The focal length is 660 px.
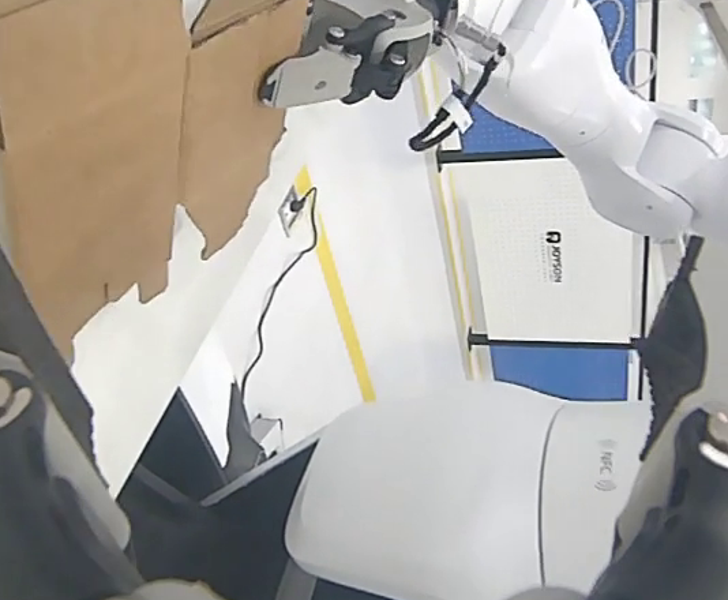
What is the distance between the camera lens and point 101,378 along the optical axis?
1.048ft

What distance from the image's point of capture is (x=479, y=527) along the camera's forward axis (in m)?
0.434

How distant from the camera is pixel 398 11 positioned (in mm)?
330

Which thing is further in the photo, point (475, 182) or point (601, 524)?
point (475, 182)

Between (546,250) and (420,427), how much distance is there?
341.4 cm

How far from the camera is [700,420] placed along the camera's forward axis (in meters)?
0.084

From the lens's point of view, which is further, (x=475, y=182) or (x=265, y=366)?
(x=475, y=182)

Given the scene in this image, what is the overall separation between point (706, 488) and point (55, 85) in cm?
18.2

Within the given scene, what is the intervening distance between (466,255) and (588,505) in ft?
11.775

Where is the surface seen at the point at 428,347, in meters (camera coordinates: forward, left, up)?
(3.543, -0.345, -0.246)

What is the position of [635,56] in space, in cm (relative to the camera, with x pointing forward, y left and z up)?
(286.4, -125.6, 111.2)

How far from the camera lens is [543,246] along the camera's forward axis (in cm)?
375.5

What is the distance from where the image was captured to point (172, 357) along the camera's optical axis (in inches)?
14.83

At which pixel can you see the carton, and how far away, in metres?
[77,27], 0.171 metres

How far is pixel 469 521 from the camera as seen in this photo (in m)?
0.438

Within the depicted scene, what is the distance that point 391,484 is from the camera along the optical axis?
0.487 m

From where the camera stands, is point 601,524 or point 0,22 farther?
point 601,524

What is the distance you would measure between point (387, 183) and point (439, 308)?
114.2 cm
